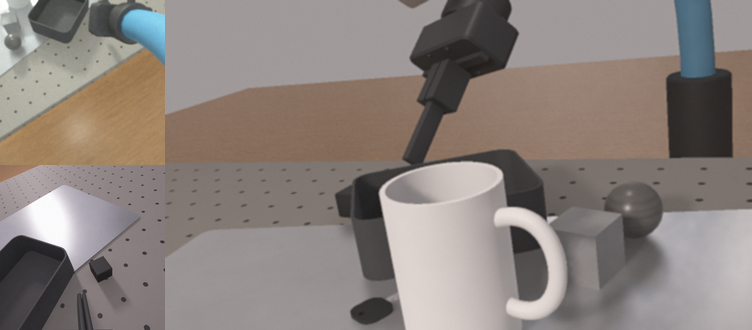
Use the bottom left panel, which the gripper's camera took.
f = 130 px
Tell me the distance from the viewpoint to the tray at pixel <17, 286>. ~8.6 in.
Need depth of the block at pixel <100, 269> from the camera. ~7.6 in.
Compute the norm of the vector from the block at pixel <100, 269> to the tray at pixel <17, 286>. ~5.7 in.
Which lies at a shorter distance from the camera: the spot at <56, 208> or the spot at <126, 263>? The spot at <126, 263>.
